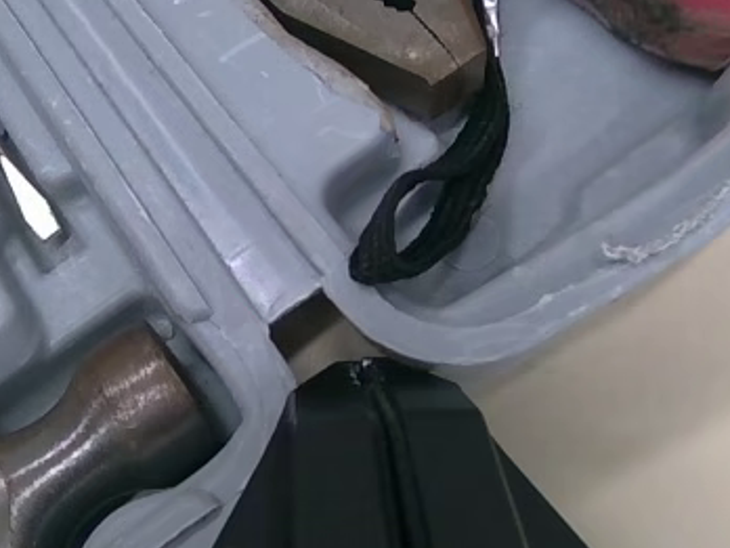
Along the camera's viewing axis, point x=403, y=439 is 7.4 centimeters out.
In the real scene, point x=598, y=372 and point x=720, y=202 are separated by 3.1 centimeters, point to point.
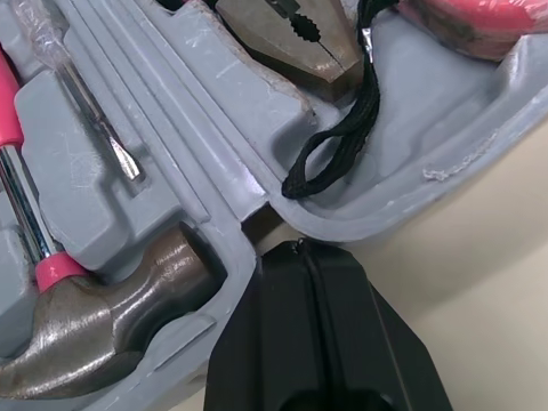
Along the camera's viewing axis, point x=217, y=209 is 10.0 centimeters out.
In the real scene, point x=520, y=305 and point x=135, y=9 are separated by 12.3 centimeters, point to point.
